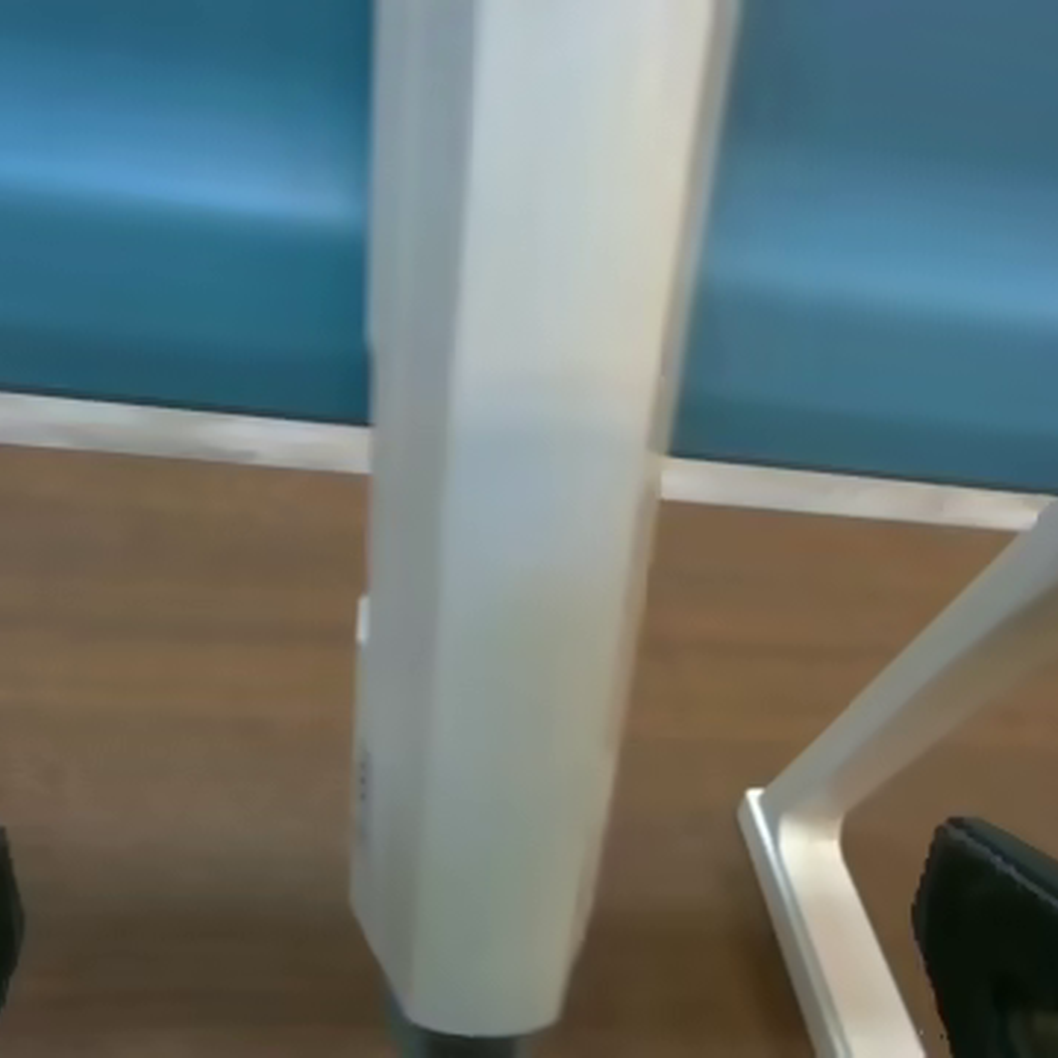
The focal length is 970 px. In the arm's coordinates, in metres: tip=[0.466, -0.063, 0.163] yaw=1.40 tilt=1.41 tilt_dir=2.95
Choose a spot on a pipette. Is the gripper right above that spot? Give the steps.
Pipette: pixel (533, 501)
Going straight down, the gripper lands at: (471, 830)
Error right in the image ≈ -0.001 m
Error up in the image ≈ -0.004 m
Image right, in the arm's axes = (cos(yaw), sin(yaw)) = (cos(1.40), sin(1.40)) = (0.170, 0.985)
Image up, in the arm's axes = (-sin(yaw), cos(yaw)) = (-0.985, 0.170)
Move = error right * image right + error up * image up = -0.001 * (0.170, 0.985) + (-0.004) * (-0.985, 0.170) = (0.004, -0.002) m
Target = tip + move = (0.466, -0.063) + (0.004, -0.002) = (0.470, -0.065) m
Length of the move = sqrt(0.004^2 + (-0.002)^2) = 0.004 m
Lined up (within 0.02 m)? 0.004 < 0.02, so yes
